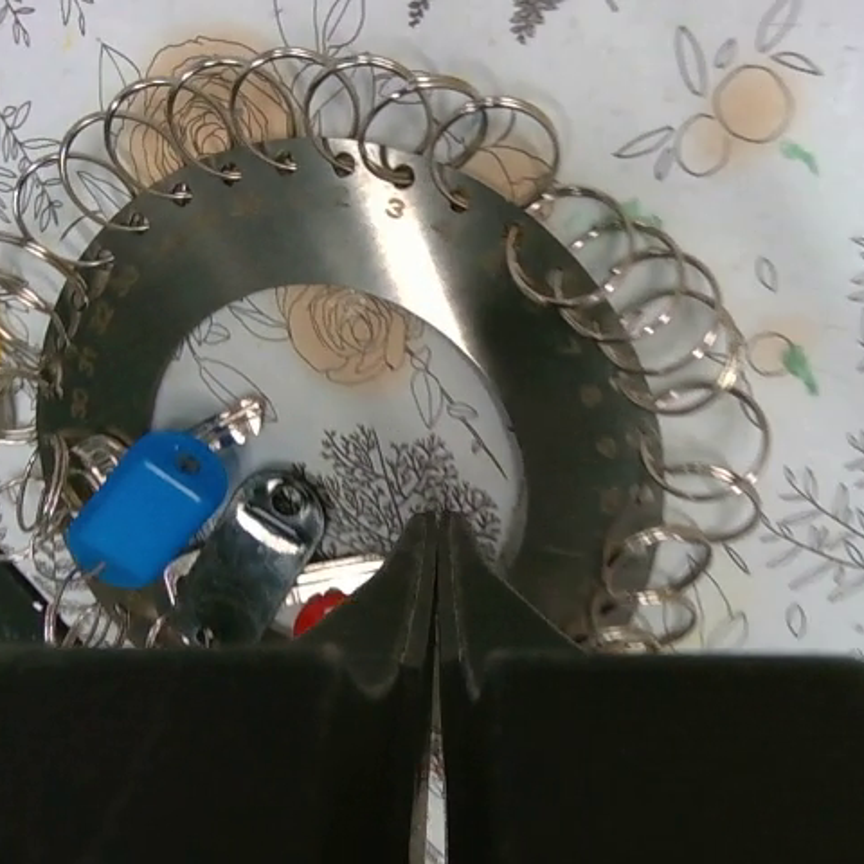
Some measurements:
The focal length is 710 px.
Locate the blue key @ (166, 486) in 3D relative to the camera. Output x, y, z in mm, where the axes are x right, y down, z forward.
(-59, 10, 150)

